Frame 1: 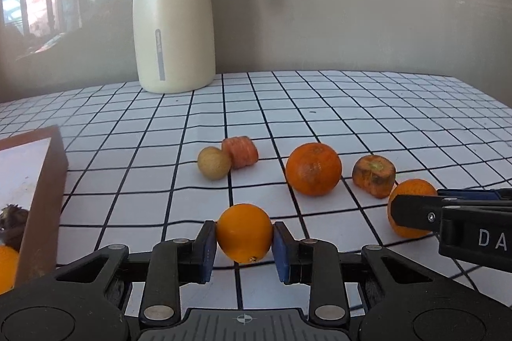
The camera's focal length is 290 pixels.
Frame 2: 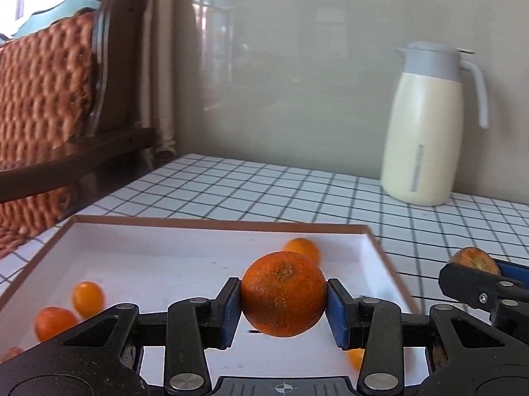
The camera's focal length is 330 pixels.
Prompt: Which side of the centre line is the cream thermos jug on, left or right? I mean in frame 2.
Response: right

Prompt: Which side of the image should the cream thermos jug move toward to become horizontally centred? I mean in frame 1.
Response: right

